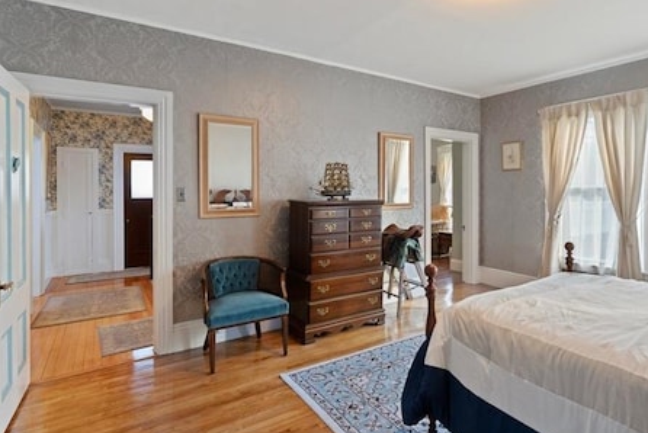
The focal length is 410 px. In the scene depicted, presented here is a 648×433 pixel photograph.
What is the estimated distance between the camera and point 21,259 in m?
2.81

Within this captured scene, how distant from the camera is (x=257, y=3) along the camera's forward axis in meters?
2.95

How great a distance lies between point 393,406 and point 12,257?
243 centimetres

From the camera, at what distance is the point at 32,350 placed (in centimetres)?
378

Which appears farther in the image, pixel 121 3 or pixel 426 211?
pixel 426 211

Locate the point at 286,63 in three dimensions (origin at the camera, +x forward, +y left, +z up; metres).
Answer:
(4.00, 0.34, 1.50)

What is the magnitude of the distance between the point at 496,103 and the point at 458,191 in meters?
1.56

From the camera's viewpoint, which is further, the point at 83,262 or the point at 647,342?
the point at 83,262

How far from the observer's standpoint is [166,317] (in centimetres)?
357

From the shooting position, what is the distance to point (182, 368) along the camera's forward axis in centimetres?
331

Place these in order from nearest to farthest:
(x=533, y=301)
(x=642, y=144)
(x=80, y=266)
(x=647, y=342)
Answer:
(x=647, y=342), (x=533, y=301), (x=642, y=144), (x=80, y=266)

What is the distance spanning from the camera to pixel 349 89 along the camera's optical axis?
440 centimetres

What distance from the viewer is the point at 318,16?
3.11m

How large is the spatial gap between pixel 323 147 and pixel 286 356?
207 cm

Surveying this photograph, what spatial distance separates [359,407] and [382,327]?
1.48 meters

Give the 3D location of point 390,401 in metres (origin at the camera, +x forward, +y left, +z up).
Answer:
(2.63, -0.44, -1.19)

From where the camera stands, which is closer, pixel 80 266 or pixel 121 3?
pixel 121 3

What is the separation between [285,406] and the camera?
2670 millimetres

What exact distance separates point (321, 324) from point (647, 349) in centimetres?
264

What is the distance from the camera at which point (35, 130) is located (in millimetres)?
5307

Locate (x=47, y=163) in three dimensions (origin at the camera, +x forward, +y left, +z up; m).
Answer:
(6.50, 4.00, 0.79)

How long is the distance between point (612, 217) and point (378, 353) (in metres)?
2.90

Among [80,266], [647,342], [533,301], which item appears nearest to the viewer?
[647,342]
